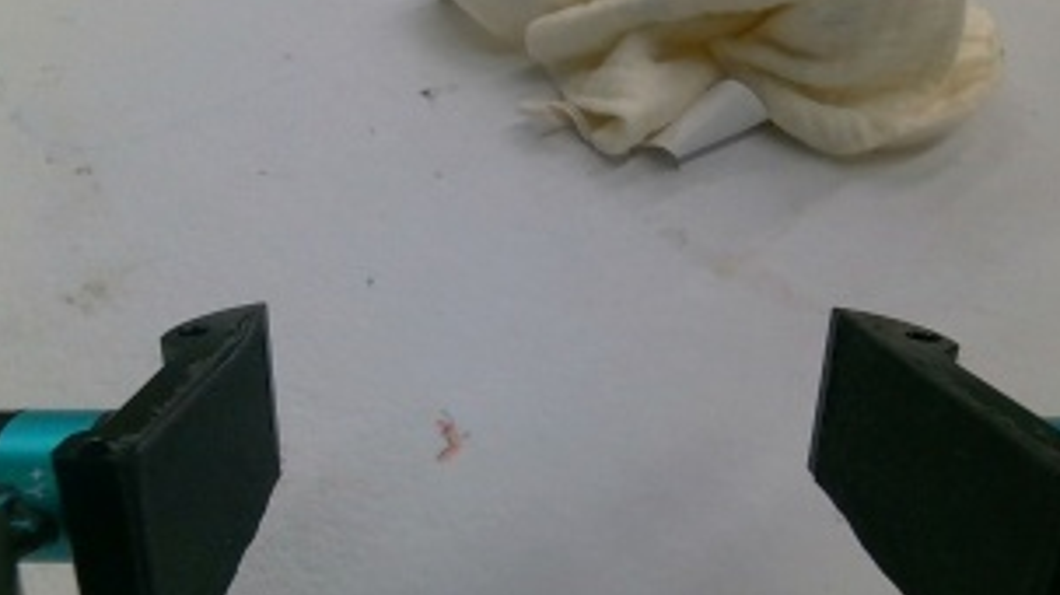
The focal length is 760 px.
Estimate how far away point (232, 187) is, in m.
0.235
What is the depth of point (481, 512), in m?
0.166
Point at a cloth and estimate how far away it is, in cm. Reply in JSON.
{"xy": [760, 29], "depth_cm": 24.5}
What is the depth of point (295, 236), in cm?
22.1
